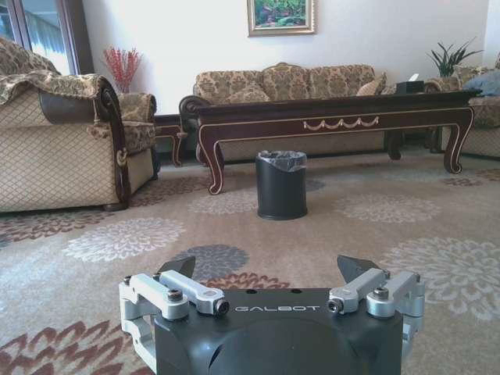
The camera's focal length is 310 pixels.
[request] Grasp planning: width of the bin at pixel [281, 184]? Use a full sentence.
[reply] The bin at pixel [281, 184] is approximately 0.7ft in width.
[request] Could you work out the distance between the table at pixel [336, 117] and the bin at pixel [281, 184]? Reply in plain English.
[reply] Straight-line distance, the table at pixel [336, 117] to the bin at pixel [281, 184]: 2.5ft.
[request] Measure the bin at pixel [281, 184] for me, longest side. Use a full sentence.
[reply] Judging from the image, the bin at pixel [281, 184] is about 1.0ft long.
[request] I'd like the distance from the camera to the bin at pixel [281, 184]. Use a full sentence.
[reply] From where the picture was taken, the bin at pixel [281, 184] is about 4.2ft away.
[request] depth of the table at pixel [336, 117]
Use a full sentence.
[reply] Along the camera's viewing axis, the table at pixel [336, 117] is 5.9ft out.
